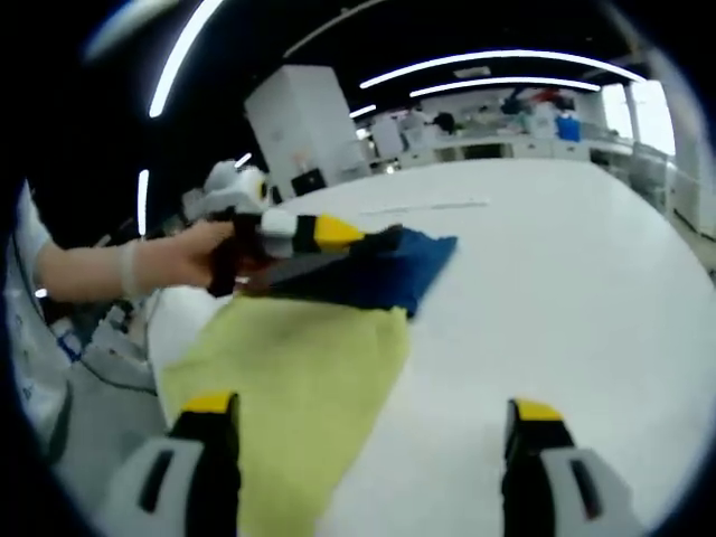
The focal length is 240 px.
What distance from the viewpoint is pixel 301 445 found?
0.140 metres

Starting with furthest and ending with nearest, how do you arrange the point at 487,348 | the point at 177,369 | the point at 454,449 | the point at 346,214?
the point at 346,214, the point at 177,369, the point at 487,348, the point at 454,449

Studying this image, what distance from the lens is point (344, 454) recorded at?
0.128 meters

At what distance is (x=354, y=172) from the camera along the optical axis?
2842 mm

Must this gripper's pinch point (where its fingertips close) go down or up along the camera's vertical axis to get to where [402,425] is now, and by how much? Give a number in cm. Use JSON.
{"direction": "down", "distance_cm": 3.5}

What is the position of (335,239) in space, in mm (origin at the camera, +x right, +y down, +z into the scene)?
(-32, -47, 220)

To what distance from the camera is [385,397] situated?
15.8 cm

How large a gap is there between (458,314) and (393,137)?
2.498 meters

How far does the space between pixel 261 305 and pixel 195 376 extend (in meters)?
0.153

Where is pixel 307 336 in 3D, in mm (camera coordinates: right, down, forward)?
(-67, 50, 243)

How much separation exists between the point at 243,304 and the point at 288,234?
0.737 feet

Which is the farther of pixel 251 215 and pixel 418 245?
pixel 418 245

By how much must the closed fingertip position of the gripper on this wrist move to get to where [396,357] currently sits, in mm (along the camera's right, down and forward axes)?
(11, 0, 57)

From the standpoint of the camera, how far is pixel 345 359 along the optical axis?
0.200 metres

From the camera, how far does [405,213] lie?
0.472m

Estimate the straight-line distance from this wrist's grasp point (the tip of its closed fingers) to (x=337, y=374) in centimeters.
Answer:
7.4

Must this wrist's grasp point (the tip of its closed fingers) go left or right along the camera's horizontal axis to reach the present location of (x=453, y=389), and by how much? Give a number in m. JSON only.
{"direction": "right", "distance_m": 0.048}

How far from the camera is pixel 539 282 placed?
7.56 inches

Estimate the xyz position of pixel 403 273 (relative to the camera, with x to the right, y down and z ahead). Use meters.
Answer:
(0.040, -0.018, 0.269)

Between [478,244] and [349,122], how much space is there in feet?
11.188

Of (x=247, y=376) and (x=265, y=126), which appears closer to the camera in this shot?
(x=247, y=376)

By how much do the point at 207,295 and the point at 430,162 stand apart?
224.2 centimetres

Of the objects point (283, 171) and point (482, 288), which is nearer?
point (482, 288)

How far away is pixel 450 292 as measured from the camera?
0.754ft

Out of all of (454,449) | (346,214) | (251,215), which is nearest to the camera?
(454,449)

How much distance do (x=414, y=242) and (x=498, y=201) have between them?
0.217m

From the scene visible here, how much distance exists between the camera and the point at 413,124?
92.25 inches
